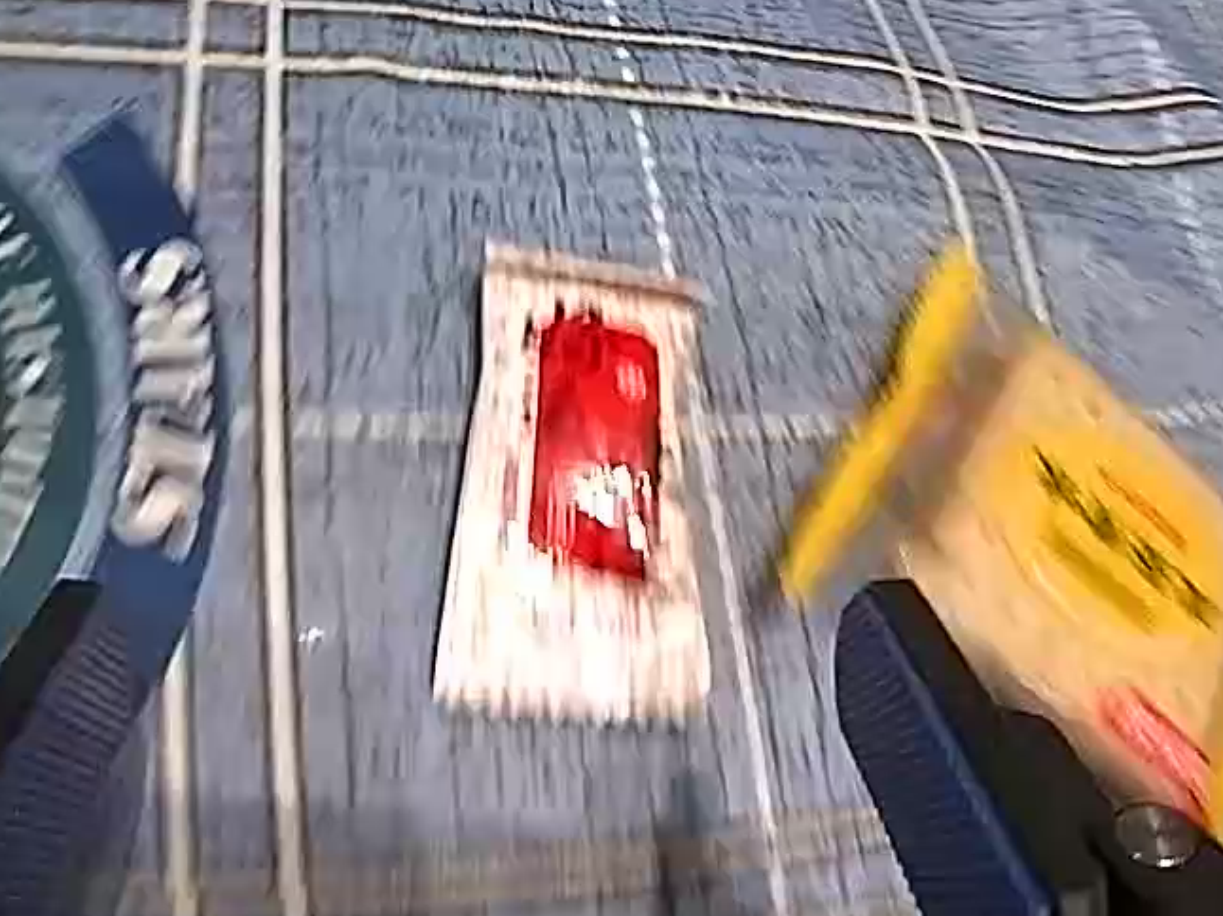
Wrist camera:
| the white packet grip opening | 0.033 m. |
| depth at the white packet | 0.159 m. |
